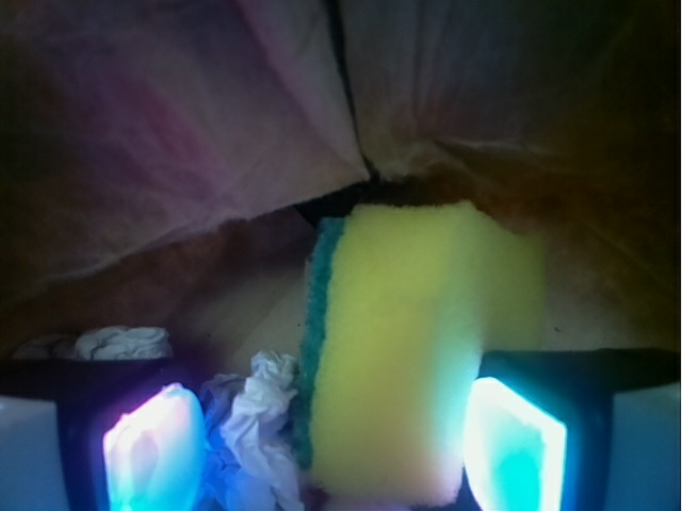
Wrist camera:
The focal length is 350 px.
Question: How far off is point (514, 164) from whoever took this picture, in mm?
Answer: 57 millimetres

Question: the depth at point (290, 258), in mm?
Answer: 104 millimetres

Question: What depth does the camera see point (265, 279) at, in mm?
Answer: 102 millimetres

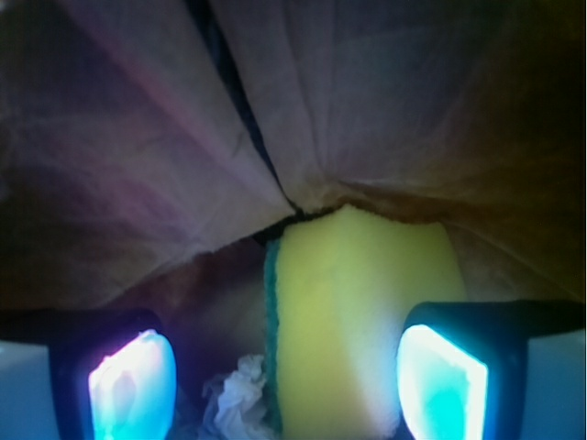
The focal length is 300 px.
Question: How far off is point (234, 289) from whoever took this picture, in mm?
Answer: 110 millimetres

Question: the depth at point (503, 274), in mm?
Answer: 92 millimetres

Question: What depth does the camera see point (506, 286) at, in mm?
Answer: 94 millimetres

